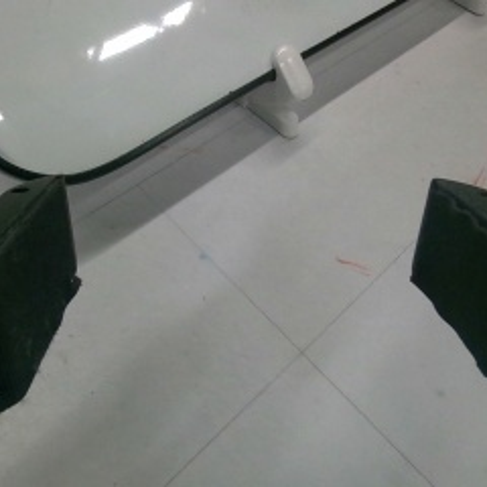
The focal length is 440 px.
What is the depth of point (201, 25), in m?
0.16
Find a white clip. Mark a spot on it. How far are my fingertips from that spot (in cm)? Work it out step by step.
Where the fingertips would meet: at (238, 224), depth: about 10.8 cm
White clip: at (270, 98), depth: about 19.0 cm
Forward = object depth - fingertip depth = 19.0 - 10.8 = 8.2 cm
Right of the fingertips: about 1.8 cm
Down from the fingertips: about -5.8 cm
Total distance = sqrt(forward^2 + right^2 + down^2) = sqrt(8.2^2 + 1.8^2 + (-5.8)^2) = 10.2 cm
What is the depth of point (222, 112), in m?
0.21
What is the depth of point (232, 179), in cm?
18.7
